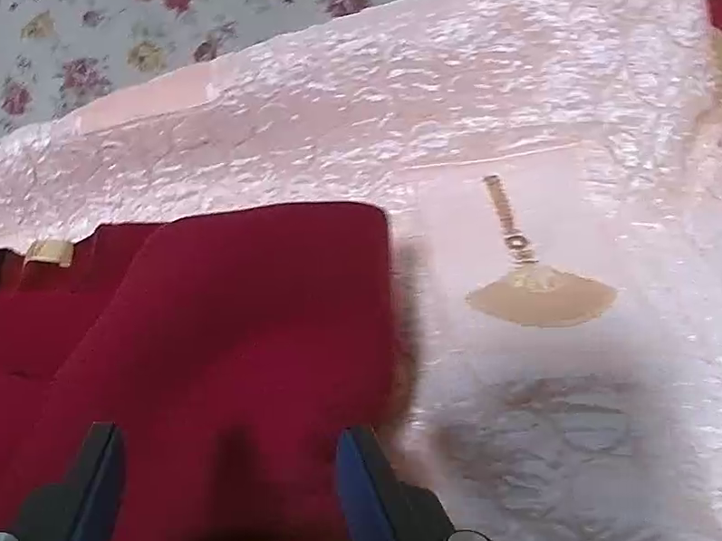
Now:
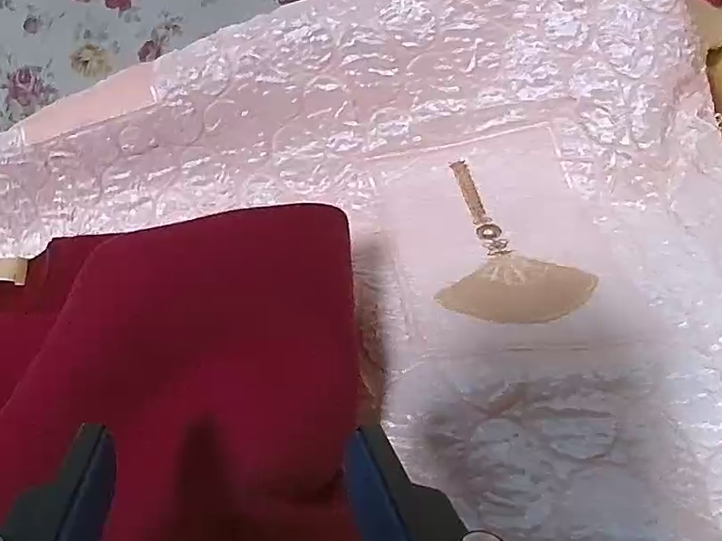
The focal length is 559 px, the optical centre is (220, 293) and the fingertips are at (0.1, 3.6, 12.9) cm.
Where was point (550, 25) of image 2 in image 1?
[584, 53]
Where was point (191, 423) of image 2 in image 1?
[229, 403]
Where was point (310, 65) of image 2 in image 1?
[358, 76]
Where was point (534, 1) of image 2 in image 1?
[570, 29]
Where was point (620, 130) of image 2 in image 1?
[644, 155]
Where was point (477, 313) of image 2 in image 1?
[503, 316]
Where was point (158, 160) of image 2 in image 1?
[208, 156]
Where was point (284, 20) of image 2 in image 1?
[337, 32]
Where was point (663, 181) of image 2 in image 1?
[680, 205]
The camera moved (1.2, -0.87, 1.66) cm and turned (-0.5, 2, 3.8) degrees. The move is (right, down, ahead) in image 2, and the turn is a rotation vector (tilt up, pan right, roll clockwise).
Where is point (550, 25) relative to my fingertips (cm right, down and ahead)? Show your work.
In image 1: (584, 53)
Lens distortion: too large to triangulate
Estimated depth ≈ 21.7 cm
Right of the camera ≈ 16.2 cm
Down from the camera ≈ -13.2 cm
Offset = (right, down, depth) - fingertips = (16.2, -13.2, 21.7) - (0.1, 3.6, 12.9) = (16.1, -16.8, 8.8) cm
Between the fingers? no
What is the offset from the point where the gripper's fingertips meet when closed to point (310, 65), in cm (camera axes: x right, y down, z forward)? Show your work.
In image 1: (358, 76)
Lens distortion: too large to triangulate
Estimated depth ≈ 26.8 cm
Right of the camera ≈ 4.6 cm
Down from the camera ≈ -11.7 cm
Offset = (right, down, depth) - fingertips = (4.6, -11.7, 26.8) - (0.1, 3.6, 12.9) = (4.5, -15.3, 13.9) cm
Between the fingers? no
